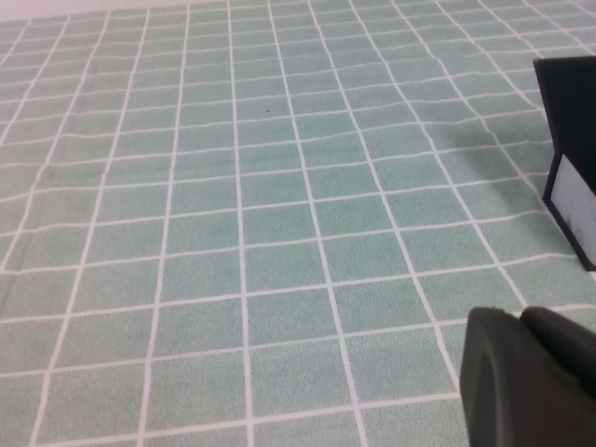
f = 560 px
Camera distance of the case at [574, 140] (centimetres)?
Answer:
about 33.4 cm
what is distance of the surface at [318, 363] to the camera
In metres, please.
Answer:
about 0.276 m
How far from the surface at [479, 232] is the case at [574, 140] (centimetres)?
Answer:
about 7.6 cm
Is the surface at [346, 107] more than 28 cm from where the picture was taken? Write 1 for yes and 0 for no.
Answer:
1
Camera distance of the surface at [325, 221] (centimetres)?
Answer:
about 36.3 cm
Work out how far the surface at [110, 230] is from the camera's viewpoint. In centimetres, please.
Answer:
about 37.0 cm
